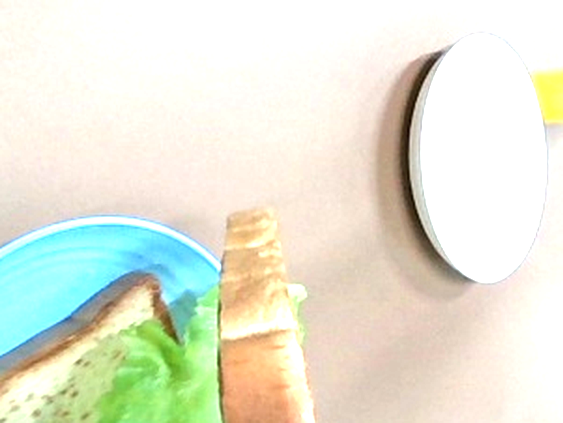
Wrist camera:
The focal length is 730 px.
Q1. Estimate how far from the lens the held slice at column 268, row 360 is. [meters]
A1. ~0.149 meters.

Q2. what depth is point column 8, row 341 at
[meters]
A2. ~0.329 meters.

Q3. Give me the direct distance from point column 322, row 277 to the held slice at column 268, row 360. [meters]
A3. ~0.334 meters.

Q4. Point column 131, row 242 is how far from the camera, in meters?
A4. ~0.368 meters.

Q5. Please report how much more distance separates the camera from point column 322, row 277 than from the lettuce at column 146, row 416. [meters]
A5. ~0.136 meters.

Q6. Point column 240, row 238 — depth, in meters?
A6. ~0.208 meters.

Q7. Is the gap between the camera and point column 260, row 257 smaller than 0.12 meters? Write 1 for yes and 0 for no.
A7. 0

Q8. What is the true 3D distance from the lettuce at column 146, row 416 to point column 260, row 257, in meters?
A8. ~0.185 meters.

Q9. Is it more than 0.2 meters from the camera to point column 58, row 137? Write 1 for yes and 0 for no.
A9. 1

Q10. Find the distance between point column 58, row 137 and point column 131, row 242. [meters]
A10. ~0.062 meters.

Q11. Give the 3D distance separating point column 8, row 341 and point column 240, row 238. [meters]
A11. ~0.171 meters.

